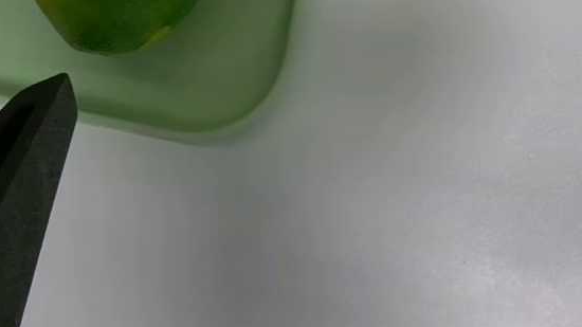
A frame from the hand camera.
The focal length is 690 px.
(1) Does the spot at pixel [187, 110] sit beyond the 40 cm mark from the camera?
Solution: no
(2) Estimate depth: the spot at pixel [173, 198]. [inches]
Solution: about 9.8 in
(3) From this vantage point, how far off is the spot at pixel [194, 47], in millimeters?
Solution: about 241 mm
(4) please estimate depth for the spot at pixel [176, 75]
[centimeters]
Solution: about 24.3 cm
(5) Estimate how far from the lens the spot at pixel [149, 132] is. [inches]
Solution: about 9.7 in
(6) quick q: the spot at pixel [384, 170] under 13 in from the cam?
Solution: yes
